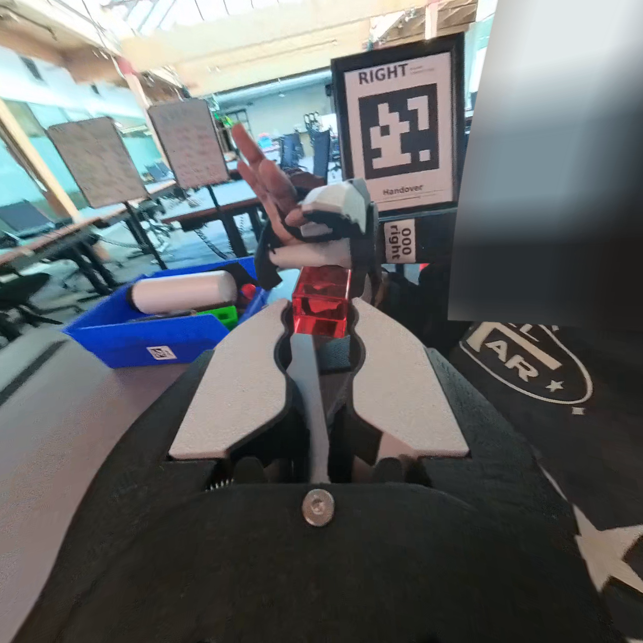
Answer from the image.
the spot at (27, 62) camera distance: 4.305 m
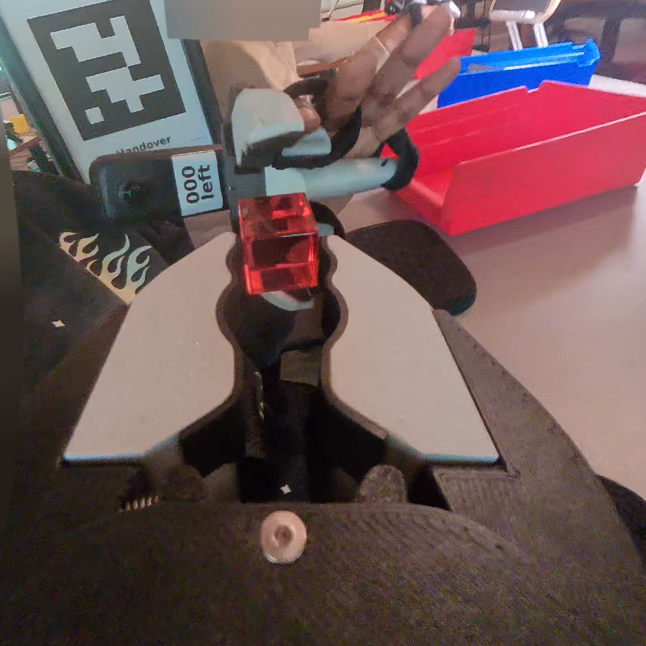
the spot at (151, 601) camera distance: 0.048 m
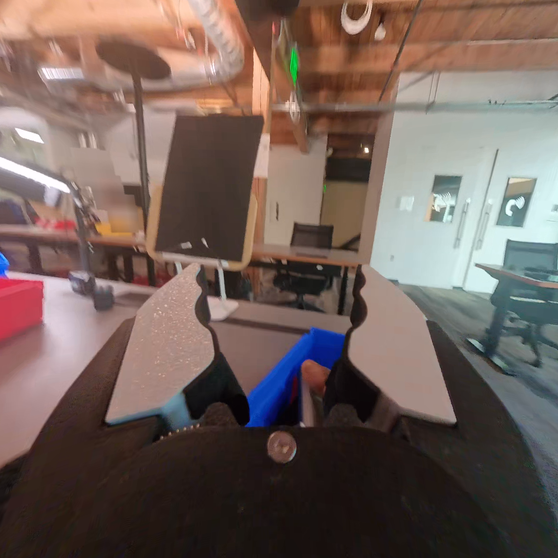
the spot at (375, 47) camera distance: 3.410 m
